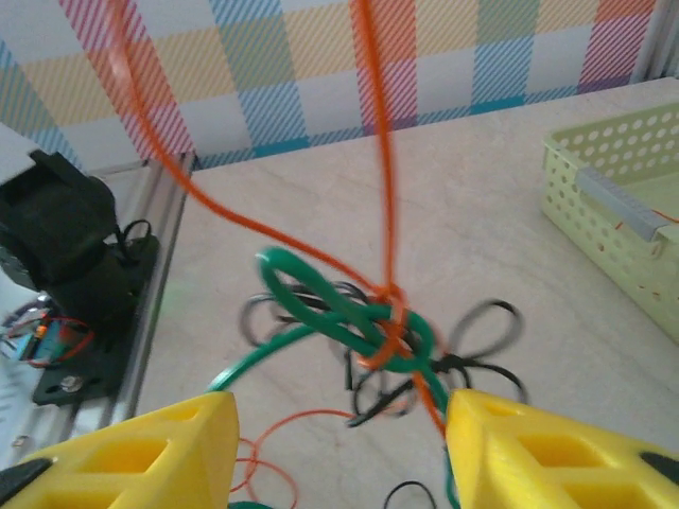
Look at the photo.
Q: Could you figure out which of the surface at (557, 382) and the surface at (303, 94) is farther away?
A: Looks like the surface at (303, 94).
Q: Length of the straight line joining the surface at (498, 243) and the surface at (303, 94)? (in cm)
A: Roughly 36.7 cm.
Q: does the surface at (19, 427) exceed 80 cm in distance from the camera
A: No
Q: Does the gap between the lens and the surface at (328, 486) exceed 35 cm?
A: No
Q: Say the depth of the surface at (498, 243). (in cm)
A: 39.6 cm, roughly.
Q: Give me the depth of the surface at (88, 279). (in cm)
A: Approximately 34.4 cm.
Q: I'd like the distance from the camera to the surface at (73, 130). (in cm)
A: About 59.7 cm.
